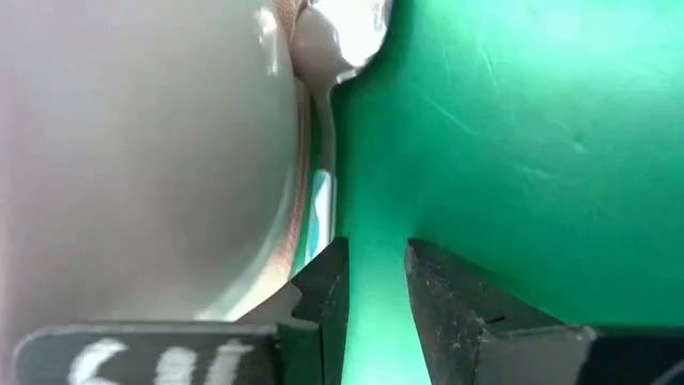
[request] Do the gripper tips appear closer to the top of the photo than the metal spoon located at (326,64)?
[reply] No.
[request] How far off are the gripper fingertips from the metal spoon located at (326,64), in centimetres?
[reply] The metal spoon located at (326,64) is 6.1 centimetres away.
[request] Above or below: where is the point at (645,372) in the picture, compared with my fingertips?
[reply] The point at (645,372) appears below the fingertips in the picture.
